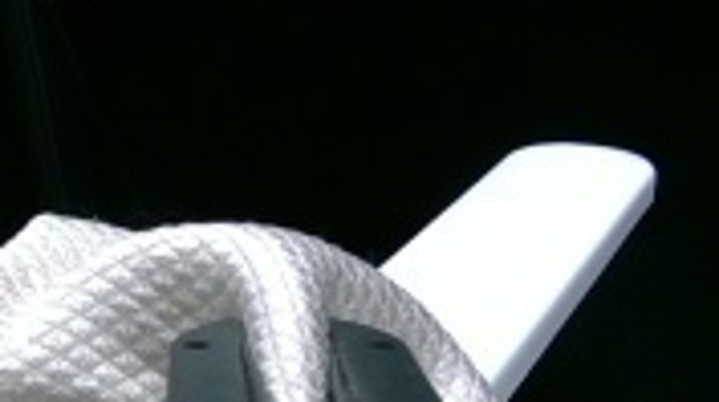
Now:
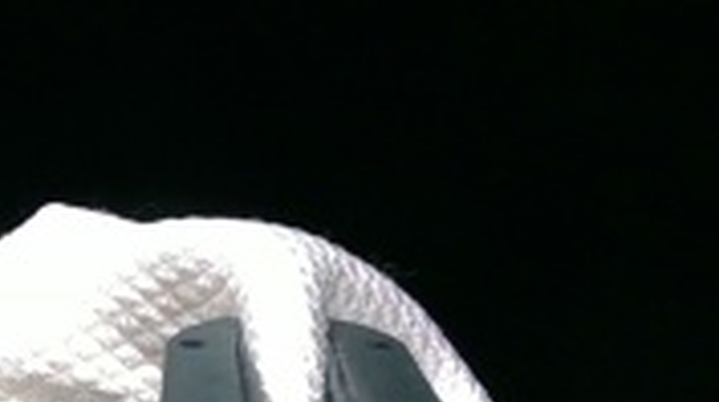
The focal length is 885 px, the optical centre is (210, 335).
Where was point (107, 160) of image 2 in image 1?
[246, 139]
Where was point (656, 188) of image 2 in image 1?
out of view
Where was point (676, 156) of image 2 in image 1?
out of view
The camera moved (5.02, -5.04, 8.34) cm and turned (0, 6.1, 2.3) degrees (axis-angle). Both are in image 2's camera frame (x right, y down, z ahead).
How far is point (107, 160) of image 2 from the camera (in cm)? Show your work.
In image 1: (246, 139)
Lens distortion: small
Without the rotation = (246, 139) rotated by (0, -6.1, -2.3) degrees = (144, 139)
Disparity in x = 144 − 107 = 37 px
Pixels from centre = 144 − 210 = -66 px
Depth = (focal length × move right − pixels from centre × move ahead) ÷ disparity = (885 × 5.02 − (-66) × 8.34) ÷ 37 = (4442.7 − (-550.44)) ÷ 37 = 4993.14 ÷ 37 = 134.9 cm
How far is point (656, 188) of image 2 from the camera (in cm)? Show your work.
In image 1: out of view, so can't triangulate
Depth by eye ≈ 100.1 cm
